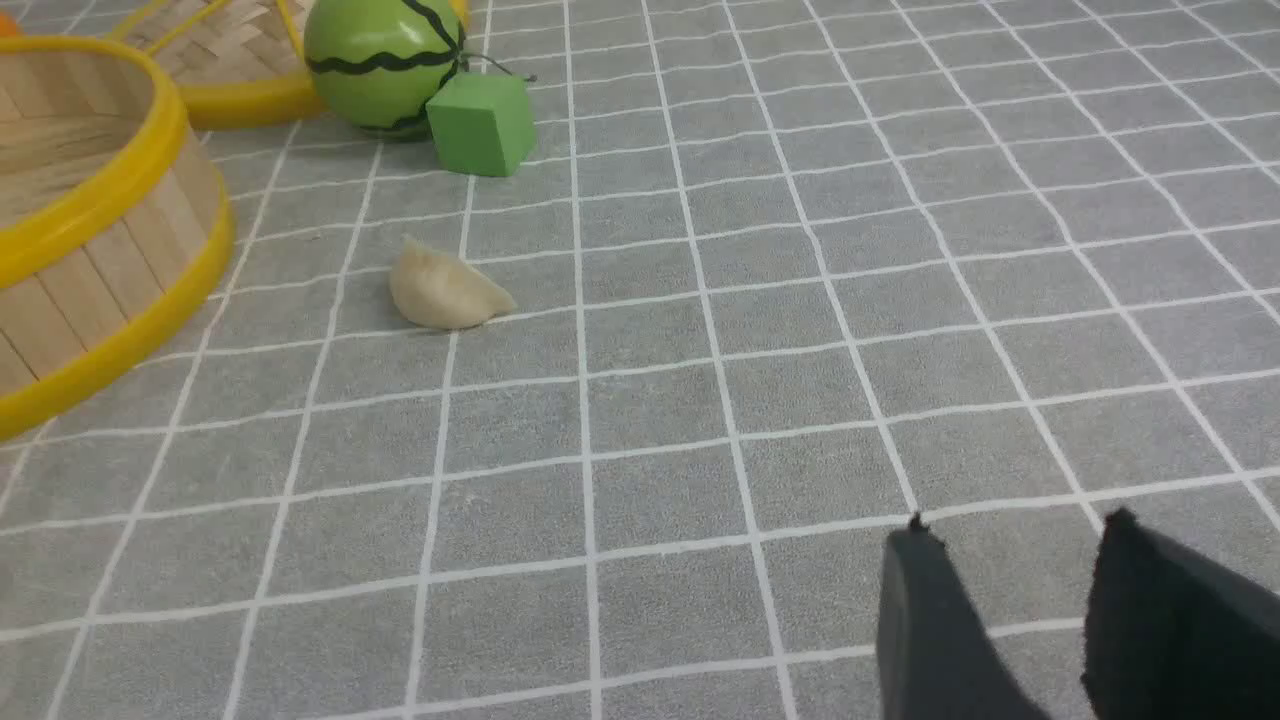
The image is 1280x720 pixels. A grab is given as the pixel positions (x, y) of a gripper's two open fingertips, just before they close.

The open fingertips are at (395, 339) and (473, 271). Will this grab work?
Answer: Yes

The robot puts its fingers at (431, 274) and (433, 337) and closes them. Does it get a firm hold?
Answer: No

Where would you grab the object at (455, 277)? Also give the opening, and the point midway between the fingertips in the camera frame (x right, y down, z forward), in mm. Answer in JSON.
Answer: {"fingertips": [[381, 261], [522, 326]], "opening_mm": 79, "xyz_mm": [-82, -33, 353]}

